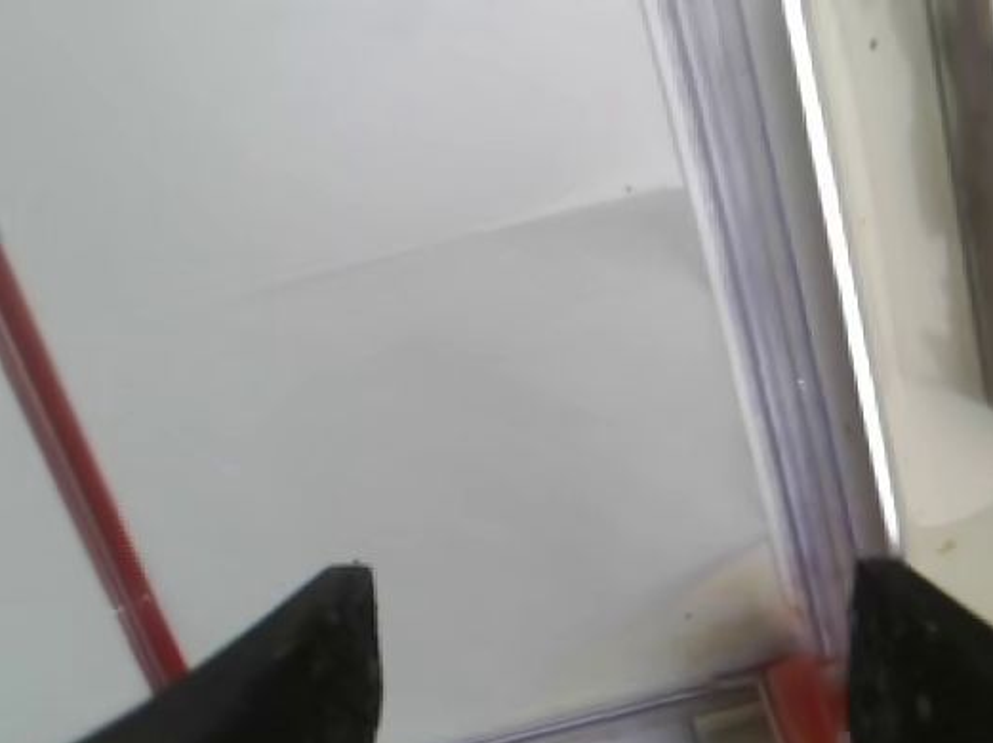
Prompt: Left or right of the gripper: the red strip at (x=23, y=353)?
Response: left

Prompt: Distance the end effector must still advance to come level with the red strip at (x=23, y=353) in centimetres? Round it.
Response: 11

